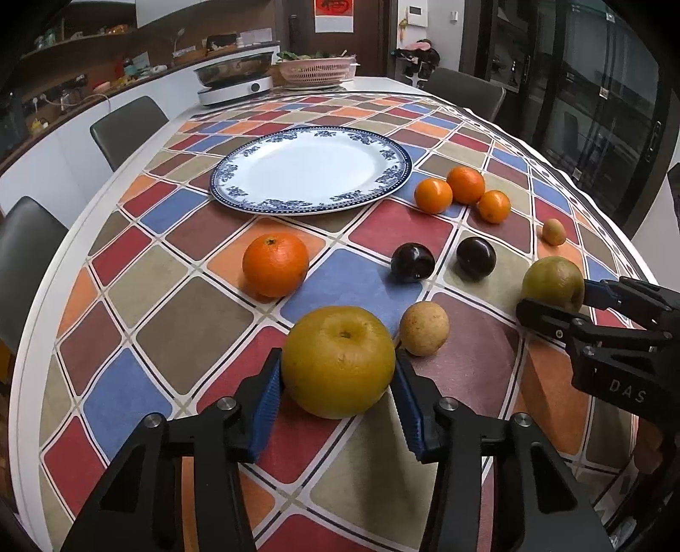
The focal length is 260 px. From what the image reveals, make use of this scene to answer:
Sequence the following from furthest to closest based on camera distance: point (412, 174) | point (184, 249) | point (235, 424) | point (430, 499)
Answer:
point (412, 174), point (184, 249), point (430, 499), point (235, 424)

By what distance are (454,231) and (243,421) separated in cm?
19.9

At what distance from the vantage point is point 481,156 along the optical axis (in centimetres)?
31.2

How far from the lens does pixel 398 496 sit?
90mm

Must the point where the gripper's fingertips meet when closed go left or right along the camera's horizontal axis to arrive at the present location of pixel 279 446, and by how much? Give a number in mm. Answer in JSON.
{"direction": "left", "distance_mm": 28}

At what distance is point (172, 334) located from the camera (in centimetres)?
14.3

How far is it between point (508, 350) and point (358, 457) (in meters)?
0.107

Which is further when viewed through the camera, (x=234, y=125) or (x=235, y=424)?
(x=234, y=125)

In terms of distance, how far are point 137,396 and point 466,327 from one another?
0.207 metres

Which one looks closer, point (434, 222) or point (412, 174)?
point (434, 222)

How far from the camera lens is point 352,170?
253 mm

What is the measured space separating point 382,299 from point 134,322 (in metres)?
0.176

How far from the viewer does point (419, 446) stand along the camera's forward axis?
0.201ft

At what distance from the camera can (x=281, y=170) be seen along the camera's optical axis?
25.6 cm

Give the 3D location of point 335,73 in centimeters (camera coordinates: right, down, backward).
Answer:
(-0.6, -63.2, -57.4)

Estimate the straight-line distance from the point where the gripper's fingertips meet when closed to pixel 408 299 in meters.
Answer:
0.059

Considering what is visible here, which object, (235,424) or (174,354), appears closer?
(235,424)

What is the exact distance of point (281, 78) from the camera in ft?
2.143

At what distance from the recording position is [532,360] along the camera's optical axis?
127 mm

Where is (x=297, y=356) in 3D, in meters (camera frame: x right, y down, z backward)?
(-0.014, 0.023, -0.087)

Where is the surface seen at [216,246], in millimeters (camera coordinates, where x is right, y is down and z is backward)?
(-96, -33, -190)

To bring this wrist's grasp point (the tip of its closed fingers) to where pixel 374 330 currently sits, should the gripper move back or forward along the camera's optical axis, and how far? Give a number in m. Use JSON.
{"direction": "back", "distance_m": 0.033}

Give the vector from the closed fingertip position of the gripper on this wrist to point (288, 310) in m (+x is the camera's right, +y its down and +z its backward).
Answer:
(-0.029, -0.022, -0.023)

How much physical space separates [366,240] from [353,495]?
0.164 m

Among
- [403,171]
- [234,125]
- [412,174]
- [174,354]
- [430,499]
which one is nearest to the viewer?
[430,499]

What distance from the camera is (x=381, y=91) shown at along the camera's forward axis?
600mm

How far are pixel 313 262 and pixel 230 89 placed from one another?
0.710 meters
